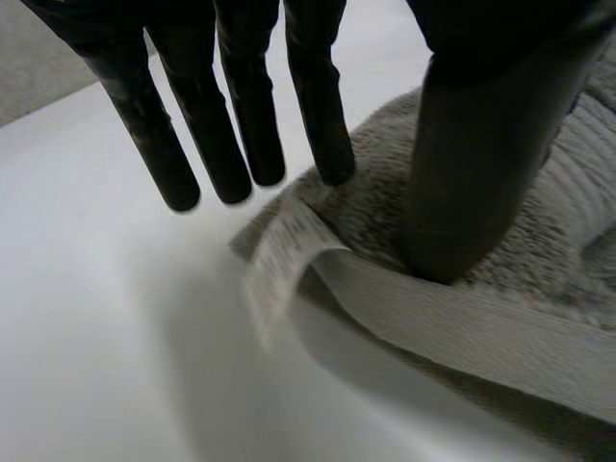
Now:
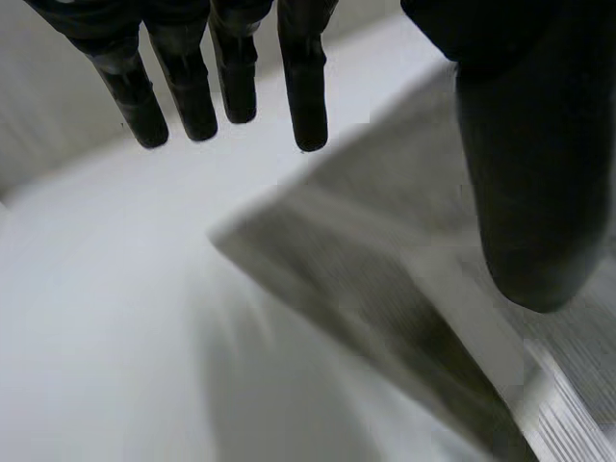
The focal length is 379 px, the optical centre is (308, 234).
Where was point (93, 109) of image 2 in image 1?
out of view
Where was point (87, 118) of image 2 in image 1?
out of view
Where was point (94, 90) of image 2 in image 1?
out of view
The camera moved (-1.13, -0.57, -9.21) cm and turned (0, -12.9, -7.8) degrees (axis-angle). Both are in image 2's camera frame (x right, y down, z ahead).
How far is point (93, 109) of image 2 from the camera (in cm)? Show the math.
Same point in image 1: out of view, so can't triangulate
Depth: about 63.4 cm
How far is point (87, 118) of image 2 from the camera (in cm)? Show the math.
Same point in image 1: out of view, so can't triangulate
Depth: about 63.6 cm
